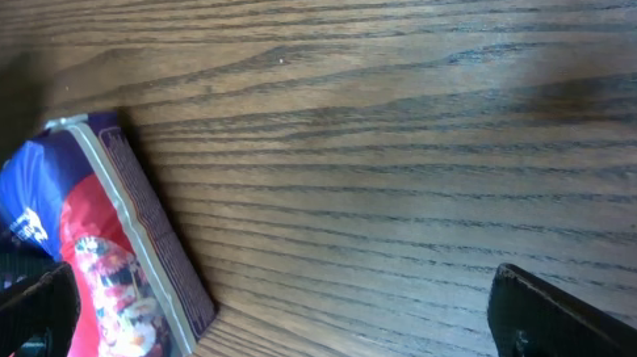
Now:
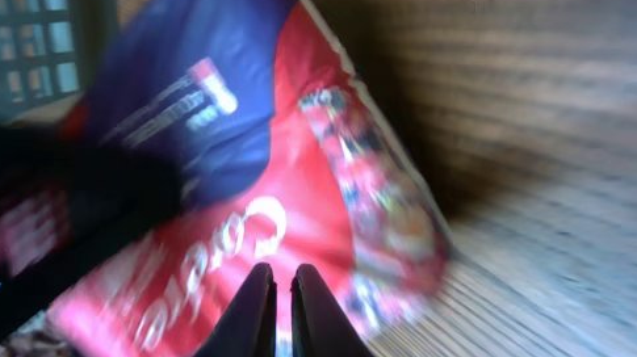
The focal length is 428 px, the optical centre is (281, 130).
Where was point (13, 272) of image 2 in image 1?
moved
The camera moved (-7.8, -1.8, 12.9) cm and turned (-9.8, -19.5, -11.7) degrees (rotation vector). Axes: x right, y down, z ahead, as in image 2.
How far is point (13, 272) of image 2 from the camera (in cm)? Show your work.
Same point in image 1: it moved, so can't triangulate
Depth by eye: about 10.8 cm
